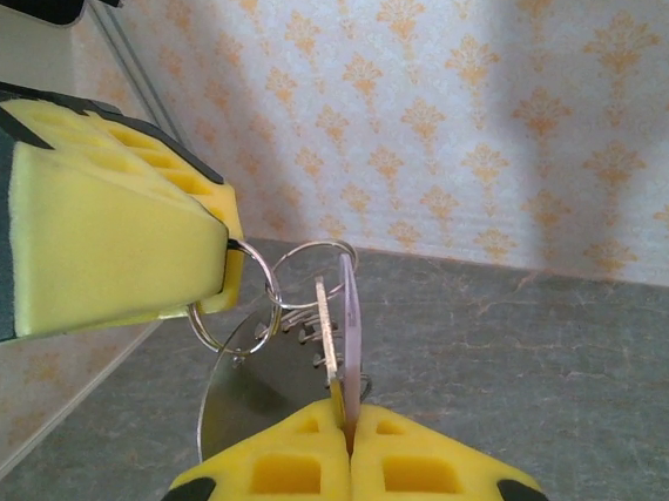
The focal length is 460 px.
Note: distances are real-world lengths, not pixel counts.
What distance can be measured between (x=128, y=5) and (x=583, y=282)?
78.0cm

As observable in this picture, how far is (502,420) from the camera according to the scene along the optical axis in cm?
45.6

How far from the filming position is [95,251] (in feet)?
0.28

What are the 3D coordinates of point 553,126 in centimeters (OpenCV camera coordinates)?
(23.7, -13.5, 48.6)

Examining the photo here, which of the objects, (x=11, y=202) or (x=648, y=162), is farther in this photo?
(x=648, y=162)

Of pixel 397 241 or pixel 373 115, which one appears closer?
pixel 373 115

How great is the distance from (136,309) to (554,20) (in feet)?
1.56

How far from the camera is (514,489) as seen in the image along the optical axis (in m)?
0.06

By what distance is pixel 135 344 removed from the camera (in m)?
0.77

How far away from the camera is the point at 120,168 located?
9.7cm

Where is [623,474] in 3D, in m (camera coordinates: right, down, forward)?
(0.252, 0.195, 0.382)

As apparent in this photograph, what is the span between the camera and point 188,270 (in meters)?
0.09

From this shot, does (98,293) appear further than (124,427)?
No

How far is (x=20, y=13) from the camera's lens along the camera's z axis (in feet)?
0.40

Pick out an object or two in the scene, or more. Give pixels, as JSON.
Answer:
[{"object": "keys", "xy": [347, 317]}, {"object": "keyring", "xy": [257, 293]}]

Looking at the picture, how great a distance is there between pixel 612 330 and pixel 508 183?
20.6cm

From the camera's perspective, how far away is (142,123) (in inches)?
5.31

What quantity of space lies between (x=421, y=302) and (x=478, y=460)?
22.49 inches
